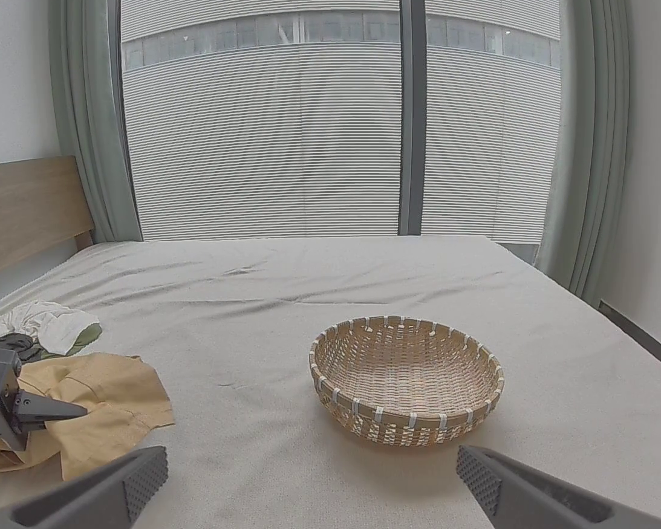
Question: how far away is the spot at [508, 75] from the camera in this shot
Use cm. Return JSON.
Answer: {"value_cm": 121.6}

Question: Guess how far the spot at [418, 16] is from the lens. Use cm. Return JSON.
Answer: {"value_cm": 113.1}

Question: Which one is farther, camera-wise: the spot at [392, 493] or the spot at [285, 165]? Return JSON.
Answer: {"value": "spot at [285, 165]"}

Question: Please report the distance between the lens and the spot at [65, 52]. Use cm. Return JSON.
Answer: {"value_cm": 104.1}

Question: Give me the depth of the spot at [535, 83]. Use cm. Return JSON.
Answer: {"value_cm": 121.6}

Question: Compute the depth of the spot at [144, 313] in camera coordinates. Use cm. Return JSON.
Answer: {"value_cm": 71.1}

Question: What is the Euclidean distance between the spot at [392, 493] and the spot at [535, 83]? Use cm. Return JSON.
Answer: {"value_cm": 168.8}

